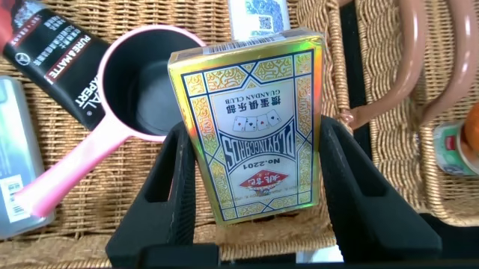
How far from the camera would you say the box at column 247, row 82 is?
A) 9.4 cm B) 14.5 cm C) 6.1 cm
A
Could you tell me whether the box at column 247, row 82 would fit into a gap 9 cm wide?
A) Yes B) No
A
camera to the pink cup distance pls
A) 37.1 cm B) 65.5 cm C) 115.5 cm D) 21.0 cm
D
